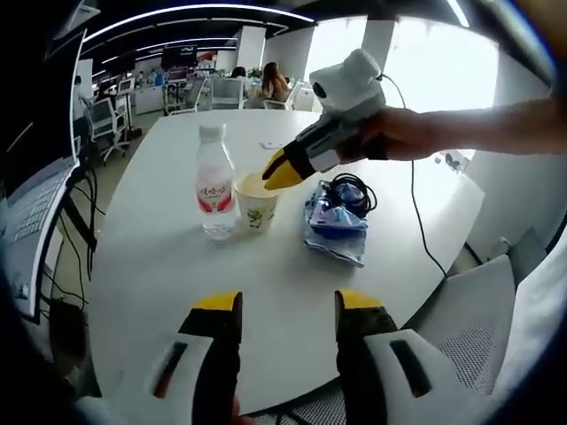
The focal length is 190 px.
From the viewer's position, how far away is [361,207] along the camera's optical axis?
35.6 centimetres

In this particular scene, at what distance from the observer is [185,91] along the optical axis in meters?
2.008

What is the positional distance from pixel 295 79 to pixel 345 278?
4.184m

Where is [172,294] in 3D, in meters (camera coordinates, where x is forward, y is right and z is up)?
(0.194, -0.154, -0.110)

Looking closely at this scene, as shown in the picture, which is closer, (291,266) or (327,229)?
(291,266)

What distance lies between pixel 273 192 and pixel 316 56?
15.056 ft

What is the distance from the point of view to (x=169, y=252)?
0.784 feet

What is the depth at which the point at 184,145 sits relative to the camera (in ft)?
1.669

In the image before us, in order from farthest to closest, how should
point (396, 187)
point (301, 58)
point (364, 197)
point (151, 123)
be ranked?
point (301, 58) → point (151, 123) → point (396, 187) → point (364, 197)

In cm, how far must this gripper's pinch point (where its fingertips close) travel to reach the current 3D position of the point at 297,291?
12.6

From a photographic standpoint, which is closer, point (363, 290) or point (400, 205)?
point (363, 290)

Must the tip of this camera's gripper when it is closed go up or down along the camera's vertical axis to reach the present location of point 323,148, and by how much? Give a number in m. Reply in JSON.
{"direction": "up", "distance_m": 0.117}

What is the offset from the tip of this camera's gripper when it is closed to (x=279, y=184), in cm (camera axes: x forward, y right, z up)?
(9.5, -0.9, 8.2)

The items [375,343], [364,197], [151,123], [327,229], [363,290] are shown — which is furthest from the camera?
[151,123]

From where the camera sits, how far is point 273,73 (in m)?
2.064

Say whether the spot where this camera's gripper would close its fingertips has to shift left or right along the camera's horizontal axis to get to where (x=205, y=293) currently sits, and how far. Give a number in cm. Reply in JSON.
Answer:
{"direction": "left", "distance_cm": 10.6}

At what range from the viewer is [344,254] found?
0.270 metres

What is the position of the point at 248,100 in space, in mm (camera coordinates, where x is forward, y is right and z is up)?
(2287, -579, 1579)

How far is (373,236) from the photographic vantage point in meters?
0.338

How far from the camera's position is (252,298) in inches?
8.55

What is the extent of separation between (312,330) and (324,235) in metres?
0.158

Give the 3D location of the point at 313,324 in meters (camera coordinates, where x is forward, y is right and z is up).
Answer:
(0.202, 0.030, -0.142)

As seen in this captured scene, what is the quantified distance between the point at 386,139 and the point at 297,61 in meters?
5.120

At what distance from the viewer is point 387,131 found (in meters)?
0.175

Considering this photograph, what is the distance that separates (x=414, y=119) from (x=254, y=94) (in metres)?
2.748

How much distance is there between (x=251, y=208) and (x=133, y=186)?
0.333 m

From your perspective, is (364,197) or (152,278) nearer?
(152,278)
